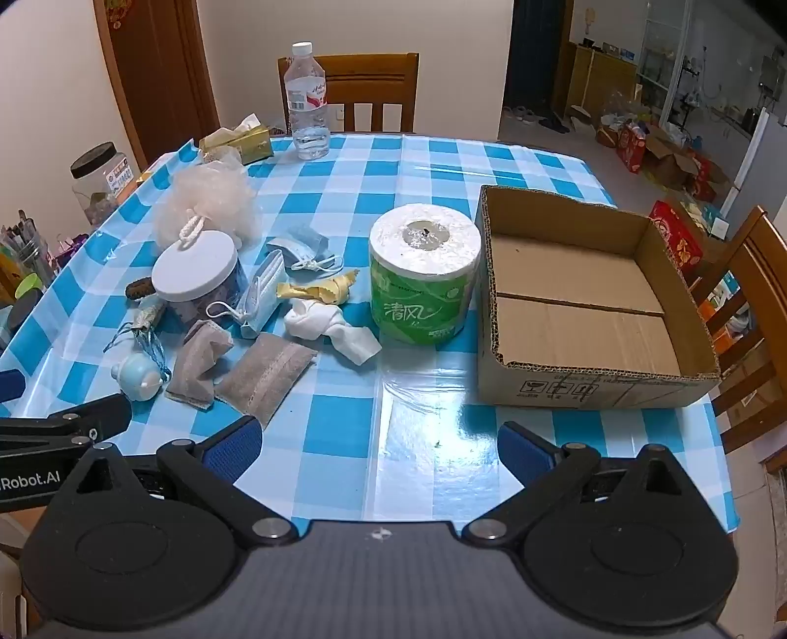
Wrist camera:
**Question:** How wide is the toilet paper roll located at (424, 249), so I know how far to open the claw?
A. 9.0 centimetres
B. 4.2 centimetres
C. 2.0 centimetres
**Answer:** A

**Question:** What is the true length of the toilet paper roll located at (424, 249), not its size in pixels?
A. 13.5 centimetres
B. 23.7 centimetres
C. 7.7 centimetres
**Answer:** A

**Question:** Please determine how far apart the cardboard box located at (589, 313) and the toilet paper roll located at (424, 249) are.
A. 21.5 centimetres
B. 13.0 centimetres
**Answer:** A

**Question:** How far back from the lens is the cardboard box located at (589, 313)?
A. 144.0 centimetres
B. 72.7 centimetres
C. 36.7 centimetres
D. 18.6 centimetres
**Answer:** C

**Question:** How do the small blue-white plush located at (137, 376) and the blue face mask located at (304, 249) compare, which is closer to the camera?
A. the blue face mask
B. the small blue-white plush
**Answer:** B

